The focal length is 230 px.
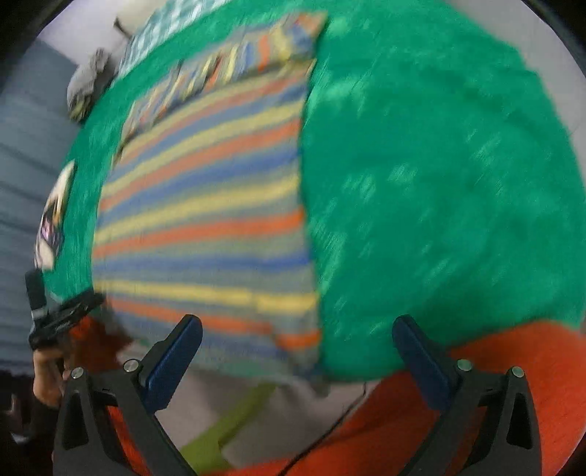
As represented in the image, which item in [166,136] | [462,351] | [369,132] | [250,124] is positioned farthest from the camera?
[166,136]

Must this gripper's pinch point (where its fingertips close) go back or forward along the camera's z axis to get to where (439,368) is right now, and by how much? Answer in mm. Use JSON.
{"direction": "back", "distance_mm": 70}

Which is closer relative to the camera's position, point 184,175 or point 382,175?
point 382,175

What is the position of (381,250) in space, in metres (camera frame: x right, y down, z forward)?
(0.056, -0.001, 0.138)

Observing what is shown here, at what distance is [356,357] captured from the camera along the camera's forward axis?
13.7 centimetres

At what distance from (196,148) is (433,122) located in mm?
230

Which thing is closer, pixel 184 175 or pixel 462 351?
pixel 462 351

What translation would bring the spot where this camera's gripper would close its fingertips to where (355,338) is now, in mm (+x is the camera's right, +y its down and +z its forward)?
(39, 21, 10)

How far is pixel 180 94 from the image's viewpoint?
0.26 meters

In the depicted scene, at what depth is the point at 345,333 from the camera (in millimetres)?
142

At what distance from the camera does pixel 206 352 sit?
0.18 m

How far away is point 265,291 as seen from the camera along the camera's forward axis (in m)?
0.16

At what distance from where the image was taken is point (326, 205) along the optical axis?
0.506 ft

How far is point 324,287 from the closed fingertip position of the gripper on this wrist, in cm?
3.0

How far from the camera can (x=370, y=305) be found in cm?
13.8

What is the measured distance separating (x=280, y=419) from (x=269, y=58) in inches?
35.13

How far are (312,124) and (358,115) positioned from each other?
3.9 centimetres

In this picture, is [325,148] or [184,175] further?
[184,175]

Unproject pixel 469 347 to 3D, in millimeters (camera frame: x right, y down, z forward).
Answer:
(118, 64, 109)

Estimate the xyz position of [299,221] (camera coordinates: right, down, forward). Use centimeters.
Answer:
(0.3, -2.2, 16.0)

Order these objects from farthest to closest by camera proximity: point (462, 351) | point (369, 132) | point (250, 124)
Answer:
point (250, 124)
point (369, 132)
point (462, 351)

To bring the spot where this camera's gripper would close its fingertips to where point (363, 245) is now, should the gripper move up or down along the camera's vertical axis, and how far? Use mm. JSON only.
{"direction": "up", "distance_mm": 41}

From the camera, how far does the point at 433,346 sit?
7.1cm

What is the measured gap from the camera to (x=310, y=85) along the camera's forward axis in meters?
0.18

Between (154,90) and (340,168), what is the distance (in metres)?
0.48

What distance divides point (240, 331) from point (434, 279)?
0.14 metres

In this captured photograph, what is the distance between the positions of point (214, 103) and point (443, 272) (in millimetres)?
292
